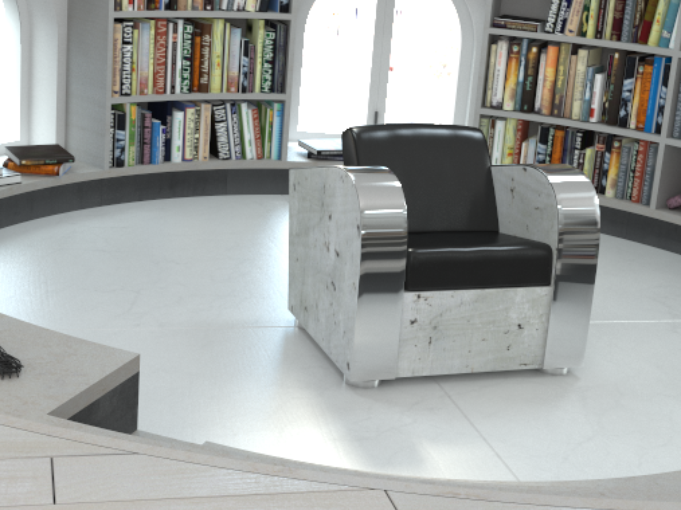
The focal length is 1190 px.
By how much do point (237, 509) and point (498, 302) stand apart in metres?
2.31

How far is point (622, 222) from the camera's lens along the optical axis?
5651 mm

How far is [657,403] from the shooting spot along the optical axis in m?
3.82

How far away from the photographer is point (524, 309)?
12.6 ft

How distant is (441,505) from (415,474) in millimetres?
1604

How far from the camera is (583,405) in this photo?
3744mm

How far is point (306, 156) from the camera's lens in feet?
19.9

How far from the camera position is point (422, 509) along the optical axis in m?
1.61

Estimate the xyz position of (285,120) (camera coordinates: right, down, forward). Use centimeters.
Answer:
(-27, -67, 585)

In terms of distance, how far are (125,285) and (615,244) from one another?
2.35 m

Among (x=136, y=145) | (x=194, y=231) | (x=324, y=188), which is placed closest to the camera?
(x=324, y=188)

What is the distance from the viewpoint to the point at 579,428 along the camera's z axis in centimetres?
358

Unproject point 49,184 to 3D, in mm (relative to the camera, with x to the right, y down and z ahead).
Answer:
(-1293, -312, 5216)

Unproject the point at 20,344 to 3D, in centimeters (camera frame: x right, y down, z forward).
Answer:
(-67, 19, 248)

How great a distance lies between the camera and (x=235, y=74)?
18.7 feet

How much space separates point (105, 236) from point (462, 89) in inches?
87.8

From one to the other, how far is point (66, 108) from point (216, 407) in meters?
2.57

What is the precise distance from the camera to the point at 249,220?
5451mm

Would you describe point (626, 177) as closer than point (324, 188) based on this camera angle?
No

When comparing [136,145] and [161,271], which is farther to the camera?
[136,145]

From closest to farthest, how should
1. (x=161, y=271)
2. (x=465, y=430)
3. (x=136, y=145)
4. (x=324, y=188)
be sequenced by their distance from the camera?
1. (x=465, y=430)
2. (x=324, y=188)
3. (x=161, y=271)
4. (x=136, y=145)

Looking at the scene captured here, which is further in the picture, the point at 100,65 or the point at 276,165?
the point at 276,165

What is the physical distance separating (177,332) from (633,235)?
2507 mm
